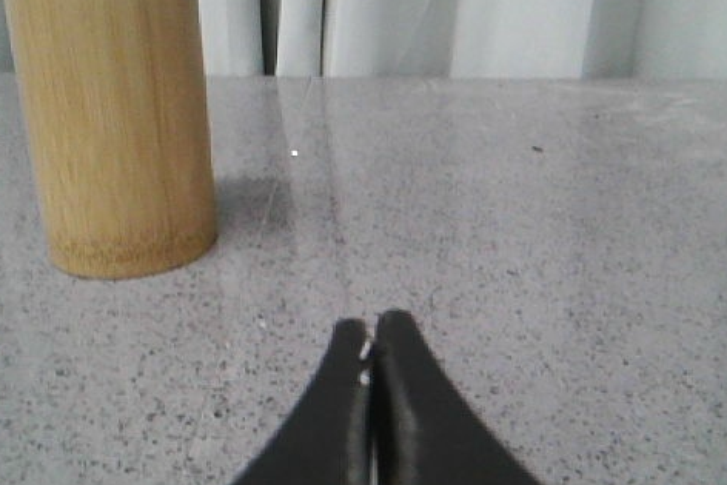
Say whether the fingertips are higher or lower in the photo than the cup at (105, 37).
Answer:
lower
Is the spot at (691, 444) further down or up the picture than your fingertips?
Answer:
down
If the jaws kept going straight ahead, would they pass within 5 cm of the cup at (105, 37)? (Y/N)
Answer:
N
